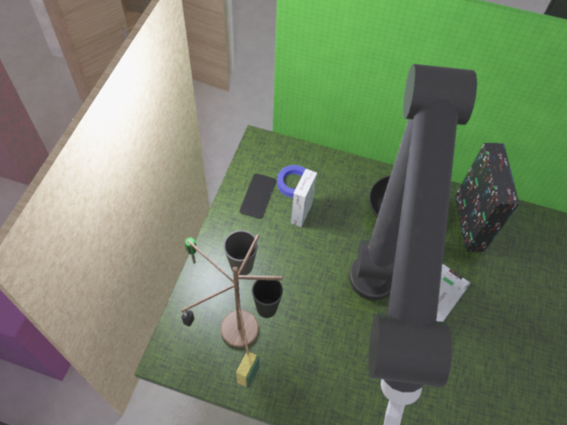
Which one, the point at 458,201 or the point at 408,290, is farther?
the point at 458,201

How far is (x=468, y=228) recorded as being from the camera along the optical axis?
1767mm

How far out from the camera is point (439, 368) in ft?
2.998

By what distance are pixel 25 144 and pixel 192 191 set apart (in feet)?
3.034

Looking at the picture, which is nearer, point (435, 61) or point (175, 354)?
point (175, 354)

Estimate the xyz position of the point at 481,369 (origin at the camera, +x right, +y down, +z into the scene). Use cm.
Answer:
(54.0, 42.7, 161.0)

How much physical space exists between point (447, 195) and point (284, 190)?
87.3cm

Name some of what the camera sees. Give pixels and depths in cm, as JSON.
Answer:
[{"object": "cup", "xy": [240, 249], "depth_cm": 146.8}, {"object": "box", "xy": [486, 197], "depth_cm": 163.2}, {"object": "phone", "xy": [257, 196], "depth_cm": 185.6}]

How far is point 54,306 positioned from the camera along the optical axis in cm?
143.0

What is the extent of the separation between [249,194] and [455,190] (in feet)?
2.192

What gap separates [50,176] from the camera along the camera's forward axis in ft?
4.057

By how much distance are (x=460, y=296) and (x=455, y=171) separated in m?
0.851

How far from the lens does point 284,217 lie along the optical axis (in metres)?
1.829

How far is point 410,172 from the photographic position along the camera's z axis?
1049 millimetres

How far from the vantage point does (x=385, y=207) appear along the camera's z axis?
139.4cm

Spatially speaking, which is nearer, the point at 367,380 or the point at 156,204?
the point at 367,380

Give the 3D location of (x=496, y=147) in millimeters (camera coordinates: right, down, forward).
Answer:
(594, -181, 1645)

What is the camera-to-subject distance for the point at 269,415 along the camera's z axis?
5.001 feet
